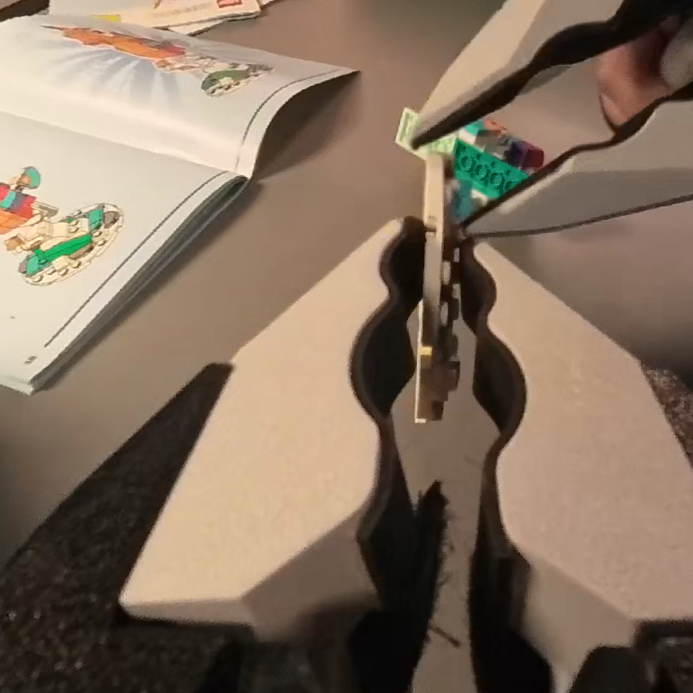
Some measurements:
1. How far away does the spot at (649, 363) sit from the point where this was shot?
8.3 in
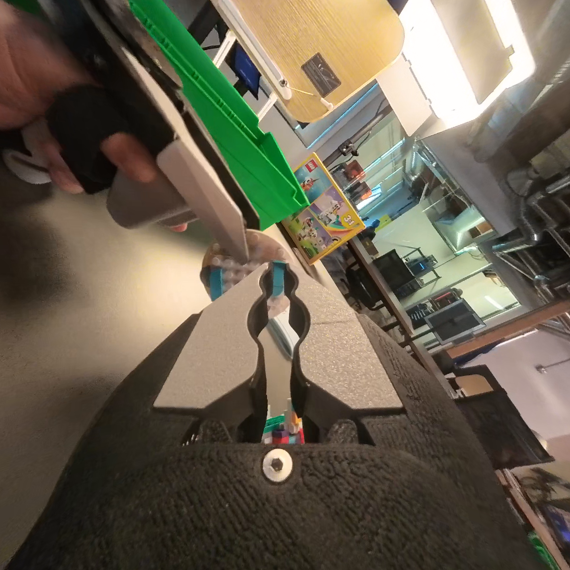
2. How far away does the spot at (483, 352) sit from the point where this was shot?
171.5 in
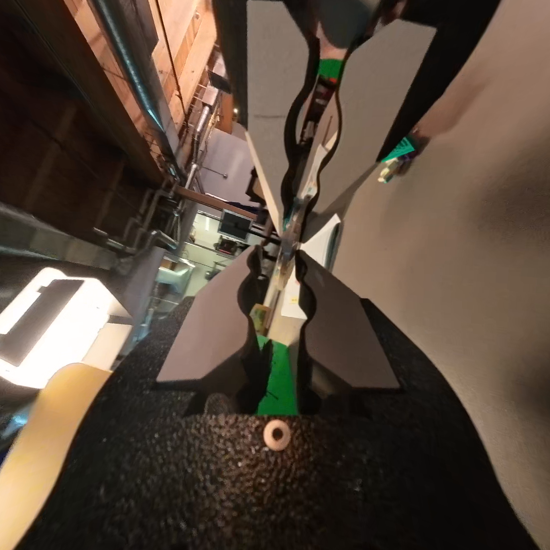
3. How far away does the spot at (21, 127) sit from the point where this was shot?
96.4 in
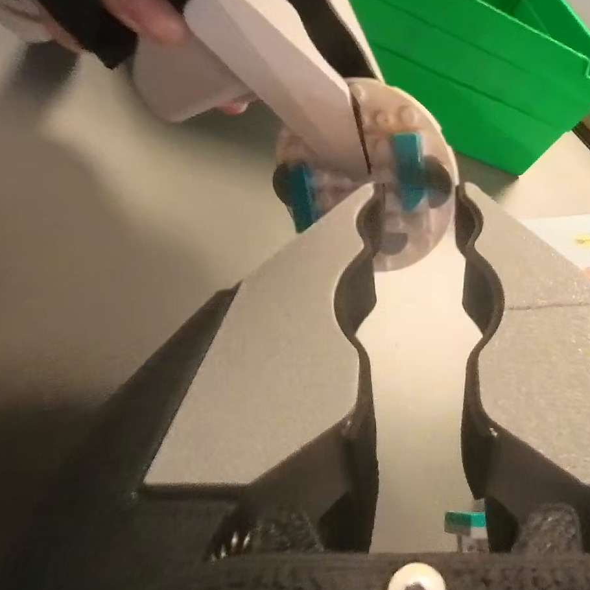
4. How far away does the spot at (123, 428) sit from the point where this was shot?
3.2 in
